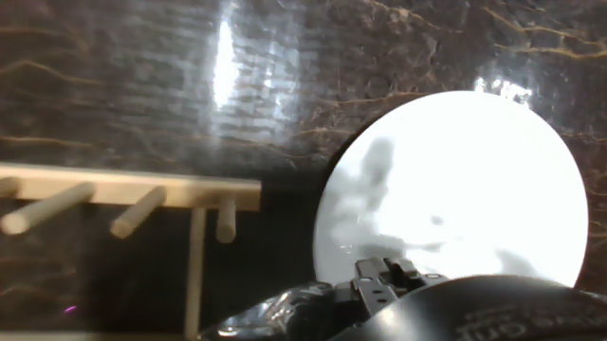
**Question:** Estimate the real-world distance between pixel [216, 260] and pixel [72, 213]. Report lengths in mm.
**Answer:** About 99 mm.

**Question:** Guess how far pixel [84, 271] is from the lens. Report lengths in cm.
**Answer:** It's about 29.2 cm away.

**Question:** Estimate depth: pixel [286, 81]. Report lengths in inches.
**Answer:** Approximately 11.7 in.

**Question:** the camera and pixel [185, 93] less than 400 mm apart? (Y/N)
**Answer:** Y

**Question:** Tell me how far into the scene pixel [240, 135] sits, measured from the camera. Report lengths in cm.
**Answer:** Approximately 29.7 cm.

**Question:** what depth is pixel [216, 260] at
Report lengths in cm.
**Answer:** Looks like 30.7 cm.

